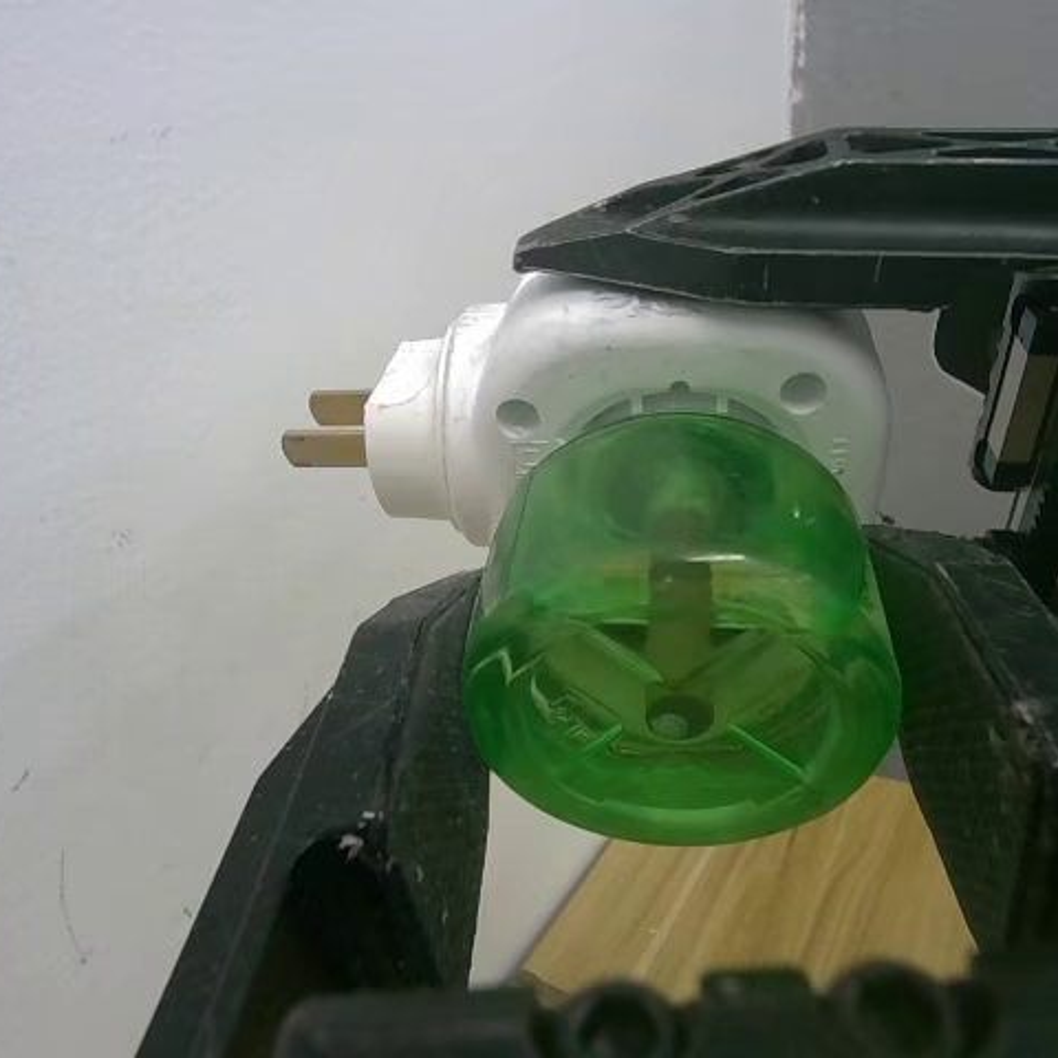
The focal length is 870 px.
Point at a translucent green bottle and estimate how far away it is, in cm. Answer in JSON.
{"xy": [684, 673], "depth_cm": 7.7}
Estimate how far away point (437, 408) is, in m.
0.109
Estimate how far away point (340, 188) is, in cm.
24.8
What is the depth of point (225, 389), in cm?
22.1
